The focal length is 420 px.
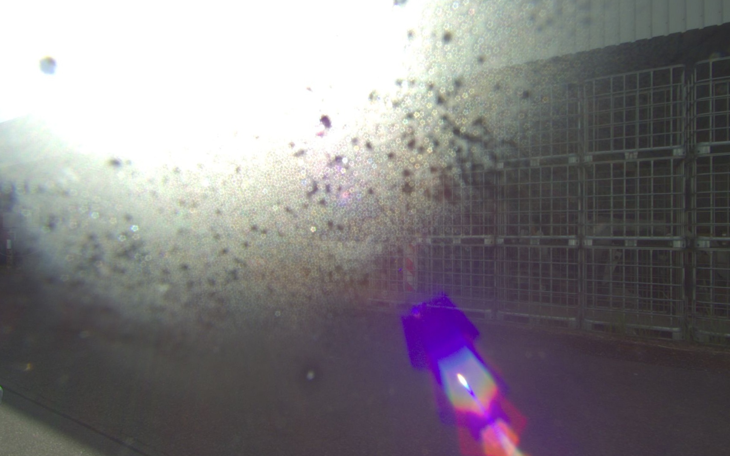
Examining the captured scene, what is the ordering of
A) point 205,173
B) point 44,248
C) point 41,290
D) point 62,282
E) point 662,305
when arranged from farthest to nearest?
point 205,173, point 44,248, point 62,282, point 41,290, point 662,305

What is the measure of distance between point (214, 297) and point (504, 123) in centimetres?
671

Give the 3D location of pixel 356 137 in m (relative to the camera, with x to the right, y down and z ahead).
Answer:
(-0.32, -3.39, 16.22)

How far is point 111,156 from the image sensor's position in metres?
22.0

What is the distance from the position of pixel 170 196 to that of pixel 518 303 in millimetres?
30873

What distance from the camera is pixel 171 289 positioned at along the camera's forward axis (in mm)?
10388

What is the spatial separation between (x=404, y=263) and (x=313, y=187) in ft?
62.4

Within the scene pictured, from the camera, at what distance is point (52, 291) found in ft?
33.2

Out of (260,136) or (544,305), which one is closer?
(544,305)

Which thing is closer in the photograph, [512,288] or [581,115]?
[581,115]

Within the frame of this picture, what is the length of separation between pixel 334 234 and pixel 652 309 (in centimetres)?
882

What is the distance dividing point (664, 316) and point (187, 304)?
846 centimetres

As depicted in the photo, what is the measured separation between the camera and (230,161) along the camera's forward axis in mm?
21403

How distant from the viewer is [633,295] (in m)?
6.75

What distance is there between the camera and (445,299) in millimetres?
7740

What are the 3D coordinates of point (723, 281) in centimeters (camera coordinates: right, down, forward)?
(553, 79, 636)

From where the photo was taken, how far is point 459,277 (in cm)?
805

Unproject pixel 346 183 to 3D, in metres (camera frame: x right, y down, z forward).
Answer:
(-1.10, -2.57, 25.08)

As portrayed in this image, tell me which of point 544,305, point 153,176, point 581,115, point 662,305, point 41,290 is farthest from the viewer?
point 153,176

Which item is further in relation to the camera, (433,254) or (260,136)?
(260,136)

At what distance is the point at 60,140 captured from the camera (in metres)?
14.6

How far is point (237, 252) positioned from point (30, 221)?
51.7ft

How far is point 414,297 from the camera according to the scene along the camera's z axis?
8.09 meters
